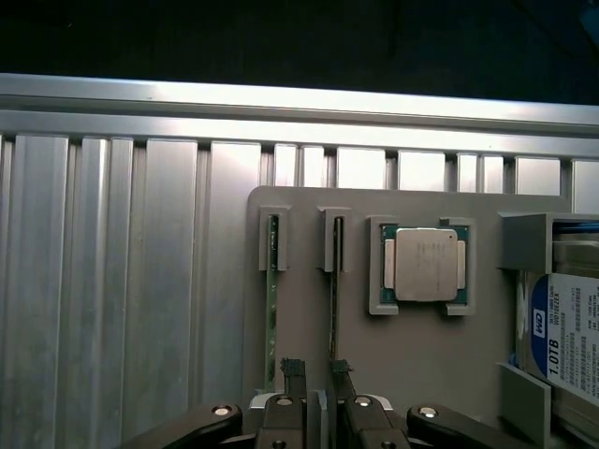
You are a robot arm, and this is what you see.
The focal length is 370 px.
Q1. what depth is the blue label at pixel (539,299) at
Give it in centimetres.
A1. 20.4

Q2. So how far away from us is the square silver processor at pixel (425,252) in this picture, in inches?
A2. 8.4

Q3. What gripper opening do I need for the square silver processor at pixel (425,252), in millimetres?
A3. 37

